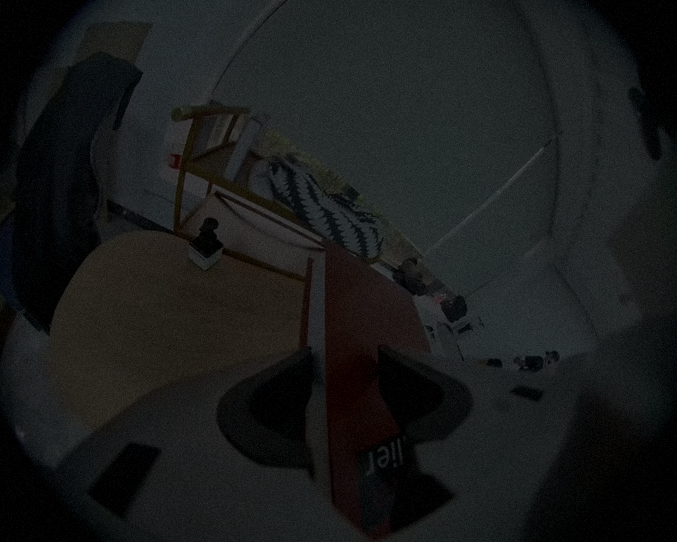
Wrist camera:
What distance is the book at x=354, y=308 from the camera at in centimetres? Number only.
12.6
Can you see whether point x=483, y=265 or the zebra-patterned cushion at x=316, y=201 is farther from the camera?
point x=483, y=265
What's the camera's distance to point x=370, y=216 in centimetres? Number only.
56.0
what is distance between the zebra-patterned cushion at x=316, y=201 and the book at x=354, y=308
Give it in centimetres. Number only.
35.1
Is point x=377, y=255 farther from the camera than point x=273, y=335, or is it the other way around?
point x=377, y=255
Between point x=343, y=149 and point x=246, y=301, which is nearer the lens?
point x=246, y=301
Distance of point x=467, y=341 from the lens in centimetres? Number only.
263.3
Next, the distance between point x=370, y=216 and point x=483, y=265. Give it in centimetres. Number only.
199.1
